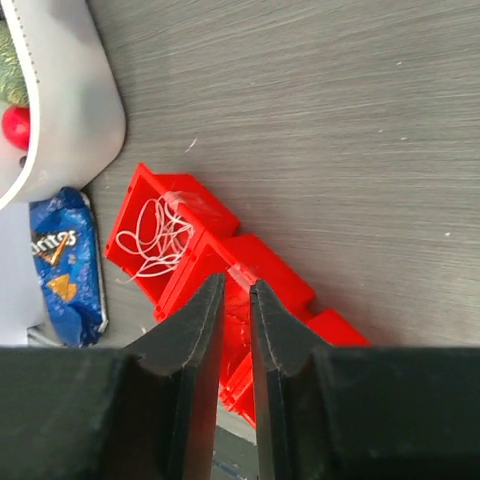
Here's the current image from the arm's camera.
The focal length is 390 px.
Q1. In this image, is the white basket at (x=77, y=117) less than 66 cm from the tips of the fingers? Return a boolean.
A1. True

